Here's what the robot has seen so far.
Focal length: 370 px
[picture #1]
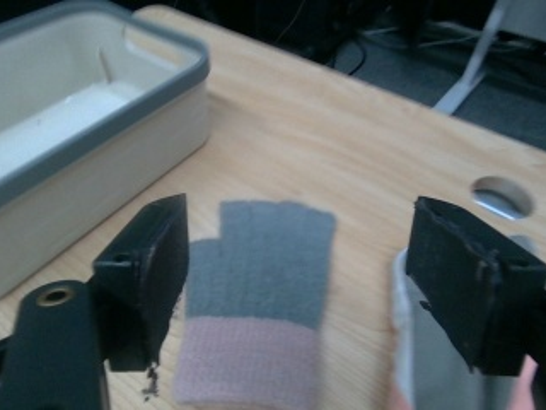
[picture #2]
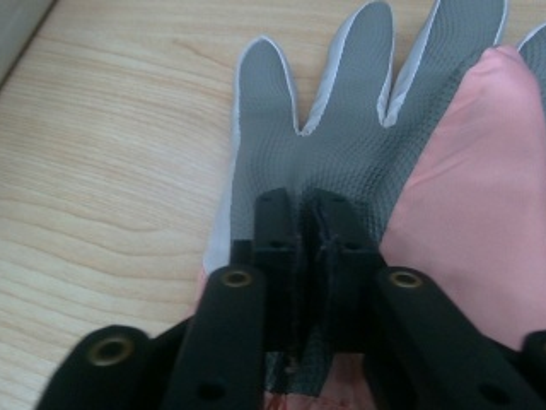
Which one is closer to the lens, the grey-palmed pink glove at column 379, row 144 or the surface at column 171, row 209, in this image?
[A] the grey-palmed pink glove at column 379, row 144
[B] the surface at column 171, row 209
A

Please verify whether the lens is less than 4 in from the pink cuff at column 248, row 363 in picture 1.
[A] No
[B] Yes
A

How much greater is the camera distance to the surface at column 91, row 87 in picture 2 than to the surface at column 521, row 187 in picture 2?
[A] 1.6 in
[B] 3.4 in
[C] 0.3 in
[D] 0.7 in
B

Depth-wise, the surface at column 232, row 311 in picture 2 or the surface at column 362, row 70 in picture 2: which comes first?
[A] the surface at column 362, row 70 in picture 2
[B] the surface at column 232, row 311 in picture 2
B

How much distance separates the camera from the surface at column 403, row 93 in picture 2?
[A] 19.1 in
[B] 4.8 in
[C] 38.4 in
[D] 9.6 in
B

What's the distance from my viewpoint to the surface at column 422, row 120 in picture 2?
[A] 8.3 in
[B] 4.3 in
B

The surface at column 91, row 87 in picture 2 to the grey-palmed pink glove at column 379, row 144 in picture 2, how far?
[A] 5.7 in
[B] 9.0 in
A

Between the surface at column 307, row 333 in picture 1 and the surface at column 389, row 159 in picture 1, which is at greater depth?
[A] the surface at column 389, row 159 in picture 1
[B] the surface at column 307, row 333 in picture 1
A

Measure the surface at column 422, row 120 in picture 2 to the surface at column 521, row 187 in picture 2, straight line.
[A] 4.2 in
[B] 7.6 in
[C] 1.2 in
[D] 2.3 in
C

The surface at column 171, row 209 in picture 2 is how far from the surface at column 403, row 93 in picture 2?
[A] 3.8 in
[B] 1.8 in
A

